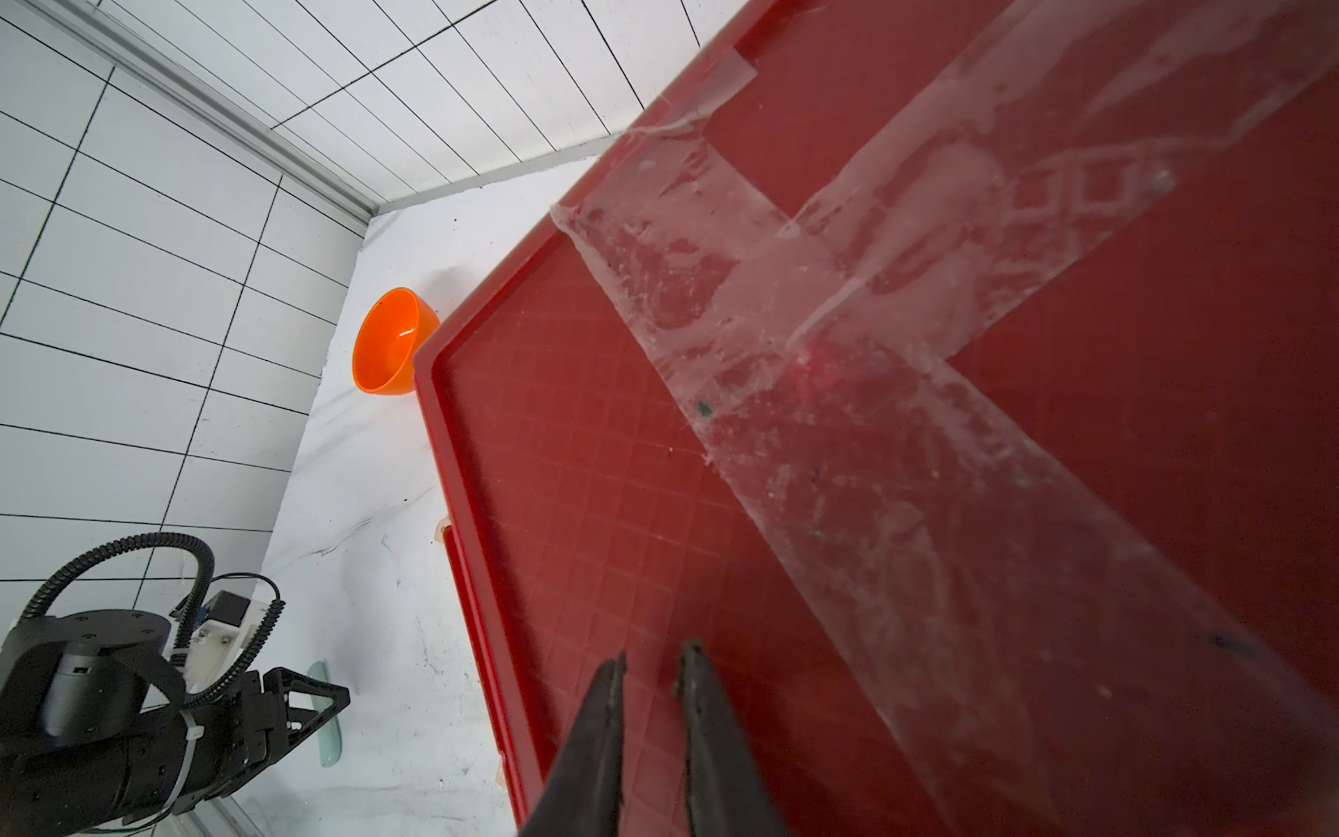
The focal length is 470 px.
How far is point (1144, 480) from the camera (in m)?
0.075
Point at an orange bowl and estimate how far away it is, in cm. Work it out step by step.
Pixel: (402, 321)
Edges: (372, 393), (413, 292)
Apparent span = √((413 − 372)² + (393 − 292)²) = 109 px
Actual span ≈ 11.4 cm
Distance from the camera = focal length × actual span / apparent span = 470 × 11.4 / 109 = 49.2 cm
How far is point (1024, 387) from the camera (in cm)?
8.5
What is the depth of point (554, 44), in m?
0.436
